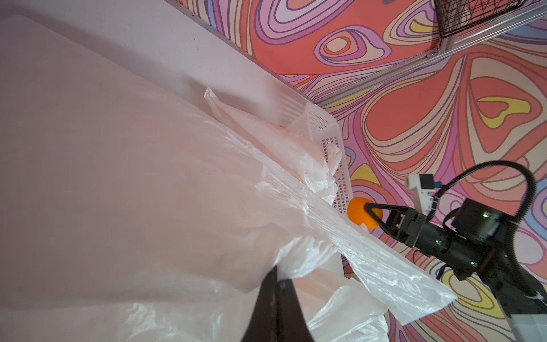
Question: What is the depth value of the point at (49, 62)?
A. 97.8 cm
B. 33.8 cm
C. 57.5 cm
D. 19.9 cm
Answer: D

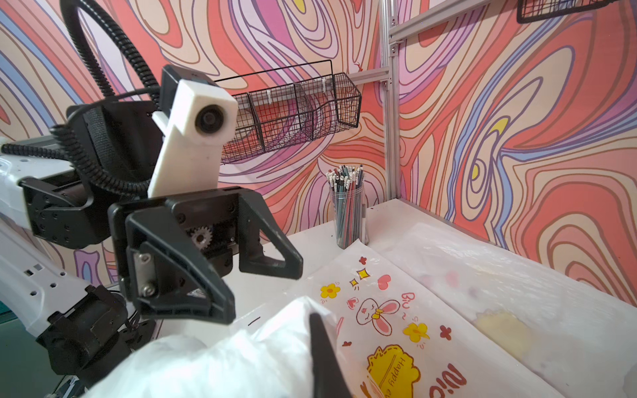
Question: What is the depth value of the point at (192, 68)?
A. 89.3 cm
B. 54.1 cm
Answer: B

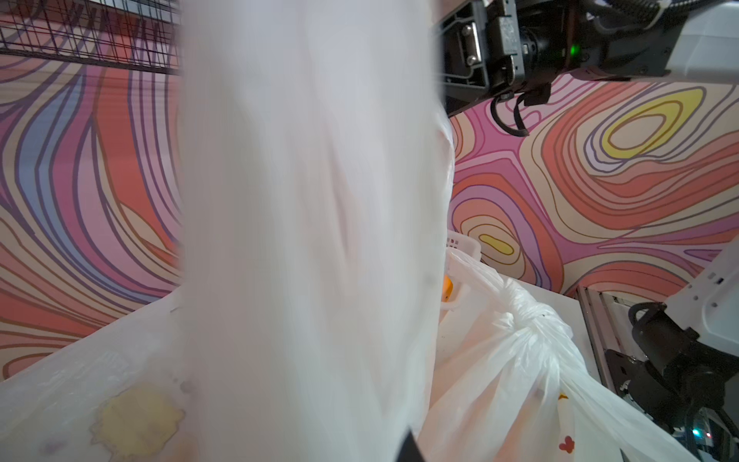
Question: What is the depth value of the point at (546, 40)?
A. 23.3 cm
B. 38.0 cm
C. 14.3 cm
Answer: A

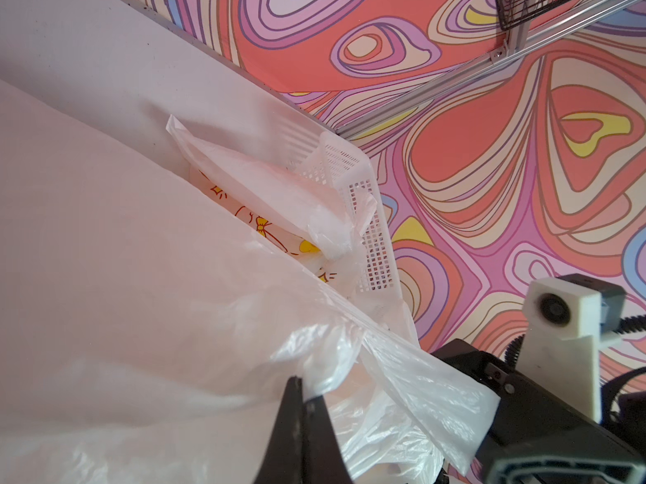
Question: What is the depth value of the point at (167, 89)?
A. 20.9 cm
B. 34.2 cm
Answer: B

